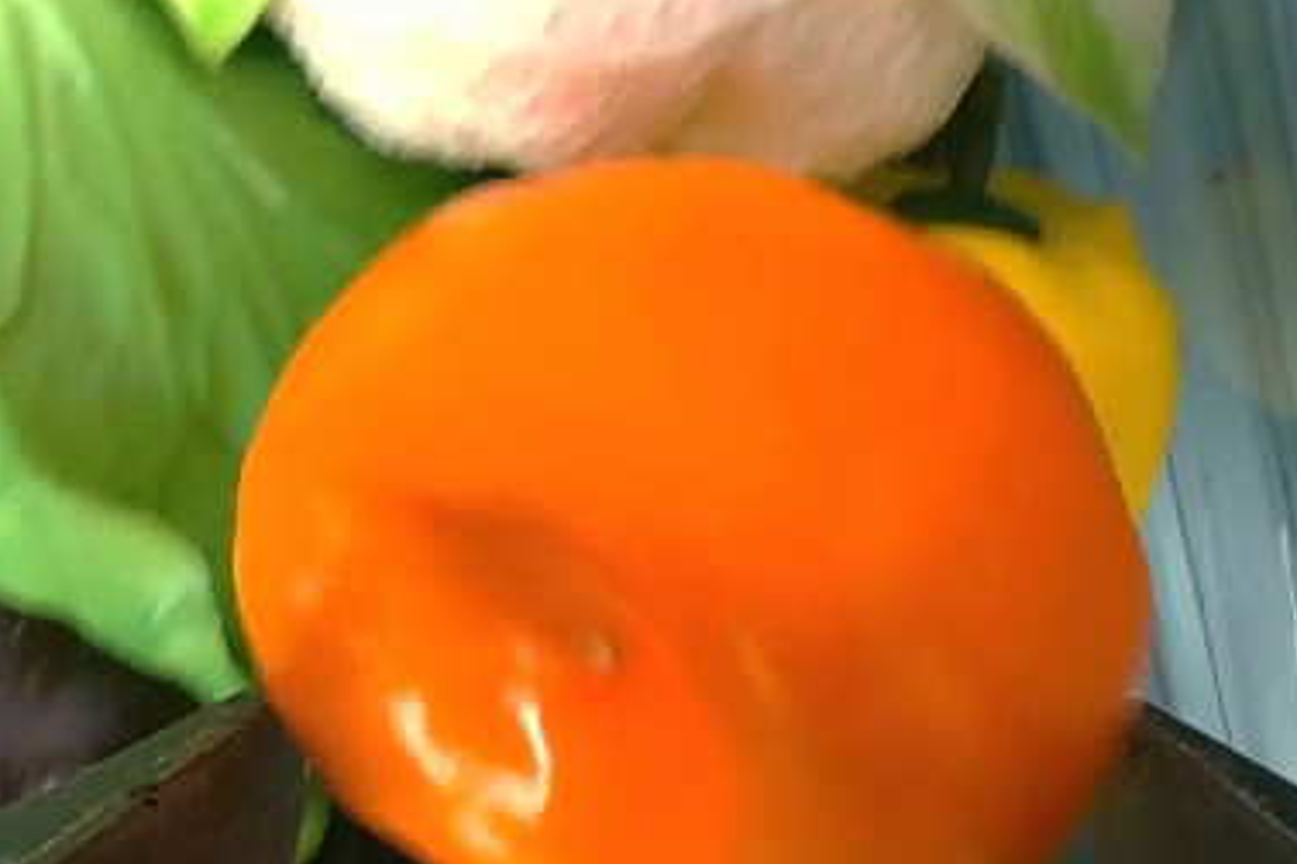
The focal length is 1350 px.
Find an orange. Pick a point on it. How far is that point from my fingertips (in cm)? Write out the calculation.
Where the fingertips would meet: at (688, 726), depth ≈ 14.9 cm
Orange: at (689, 562), depth ≈ 11.0 cm
Forward = object depth - fingertip depth = 11.0 - 14.9 = -3.9 cm
Right of the fingertips ≈ 0.1 cm
Down from the fingertips ≈ -1.8 cm
Total distance = √(forward² + right² + down²) = √((-3.9)² + 0.1² + (-1.8)²) = 4.3 cm
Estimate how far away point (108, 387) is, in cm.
14.4
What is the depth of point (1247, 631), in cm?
23.0
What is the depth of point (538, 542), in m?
0.11
